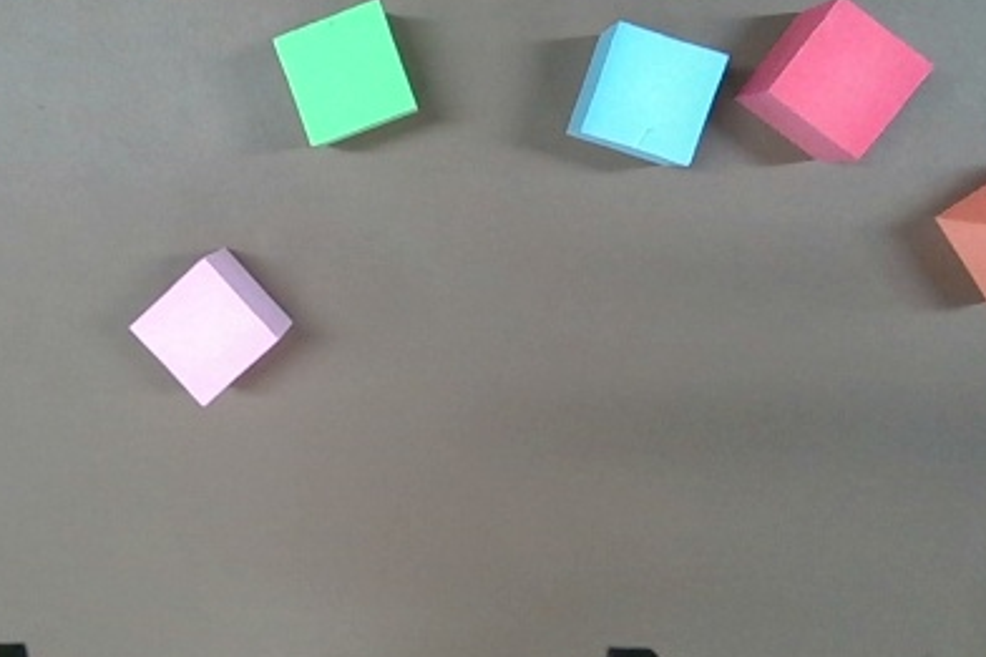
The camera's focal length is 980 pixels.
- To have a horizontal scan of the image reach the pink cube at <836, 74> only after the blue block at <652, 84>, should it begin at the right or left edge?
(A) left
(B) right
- (A) left
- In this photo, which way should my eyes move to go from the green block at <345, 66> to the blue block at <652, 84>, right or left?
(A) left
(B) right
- (B) right
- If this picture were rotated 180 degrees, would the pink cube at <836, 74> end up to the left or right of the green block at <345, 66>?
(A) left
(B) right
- (A) left
